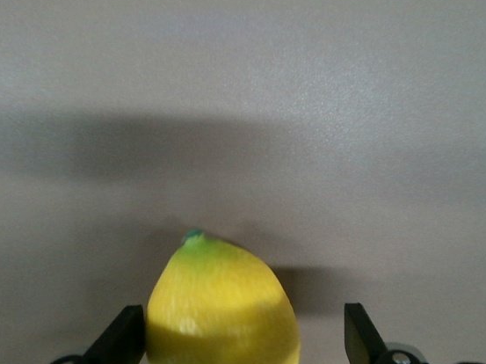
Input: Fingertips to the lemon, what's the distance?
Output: 0.038 meters.
